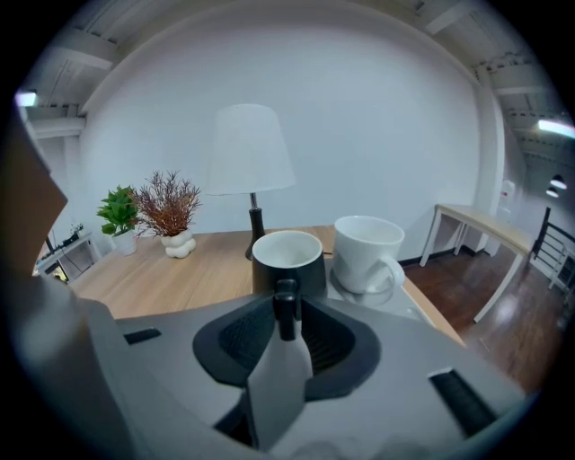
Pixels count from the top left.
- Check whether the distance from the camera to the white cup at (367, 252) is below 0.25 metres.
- Yes.
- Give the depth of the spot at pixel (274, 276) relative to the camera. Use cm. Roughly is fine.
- ~11 centimetres.
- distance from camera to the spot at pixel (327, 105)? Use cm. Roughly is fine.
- ~67 centimetres.
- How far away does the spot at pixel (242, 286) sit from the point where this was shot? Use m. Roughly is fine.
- ~0.28 metres.
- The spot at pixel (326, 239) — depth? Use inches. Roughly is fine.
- ~19 inches.
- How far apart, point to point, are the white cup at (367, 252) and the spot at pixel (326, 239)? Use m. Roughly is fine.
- ~0.36 metres.
